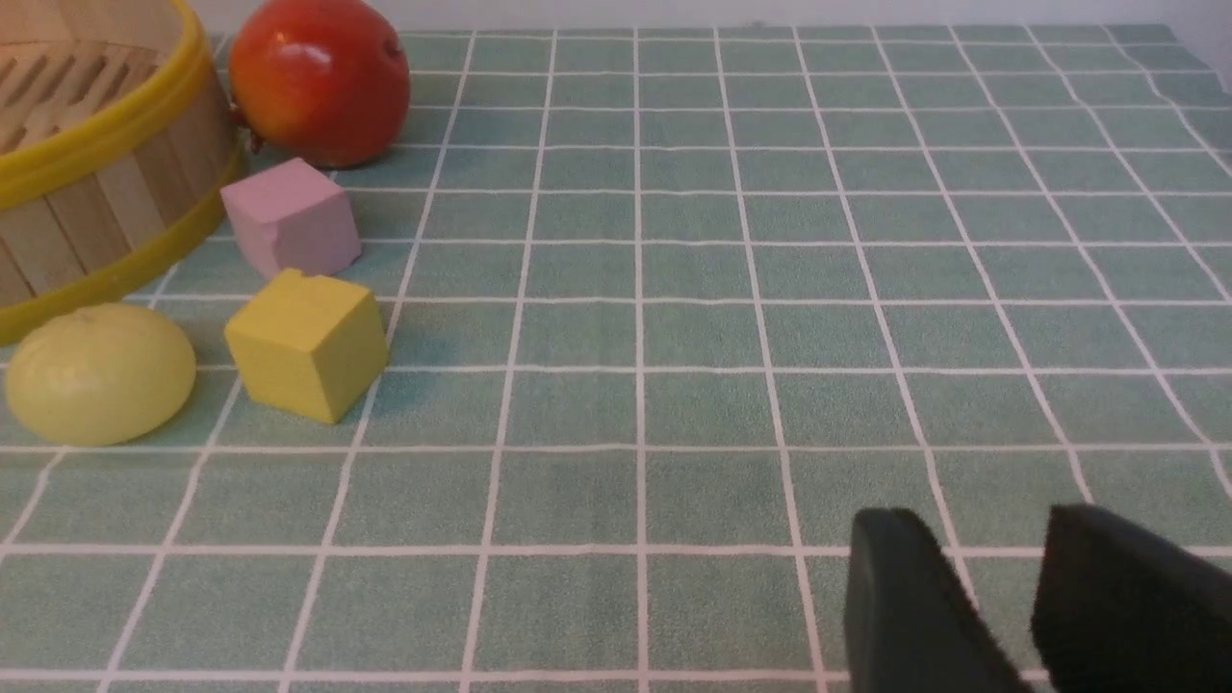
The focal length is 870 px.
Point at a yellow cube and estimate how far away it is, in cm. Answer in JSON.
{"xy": [305, 335], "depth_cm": 28.8}
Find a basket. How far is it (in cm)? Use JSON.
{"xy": [121, 150], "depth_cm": 33.2}
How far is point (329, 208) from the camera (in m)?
0.347
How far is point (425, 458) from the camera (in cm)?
29.7
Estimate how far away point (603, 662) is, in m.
0.243
